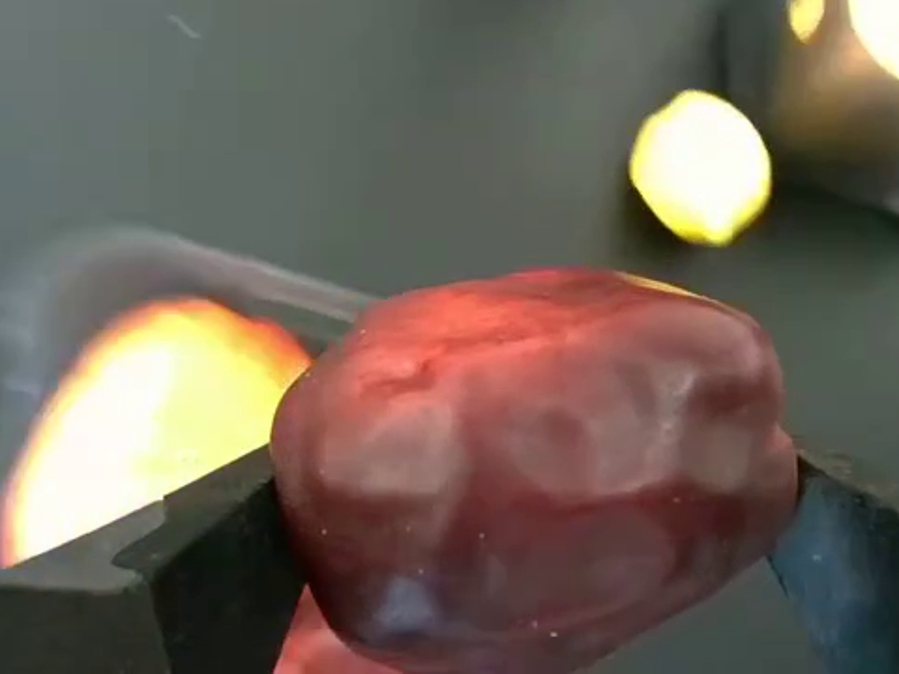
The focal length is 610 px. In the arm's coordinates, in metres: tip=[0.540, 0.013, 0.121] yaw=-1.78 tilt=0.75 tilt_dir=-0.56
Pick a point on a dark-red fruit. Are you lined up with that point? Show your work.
Dark-red fruit: pixel (532, 459)
Going straight down, the gripper lands at: (538, 448)
Offset right in the image ≈ -0.018 m
Offset up in the image ≈ -0.009 m
Image right, in the arm's axes = (cos(yaw), sin(yaw)) = (cos(-1.78), sin(-1.78)) = (-0.208, -0.978)
Image up, in the arm's axes = (-sin(yaw), cos(yaw)) = (0.978, -0.208)
Move = offset right × image right + offset up × image up = -0.018 × (-0.208, -0.978) + (-0.009) × (0.978, -0.208) = (-0.005, 0.019) m
New position = tip + move = (0.540, 0.013) + (-0.005, 0.019) = (0.535, 0.032) m
Distance to move = √((-0.005)² + 0.019²) = 0.01965 m
Lined up (within 0.02 m)? 0.01965 < 0.02, so yes
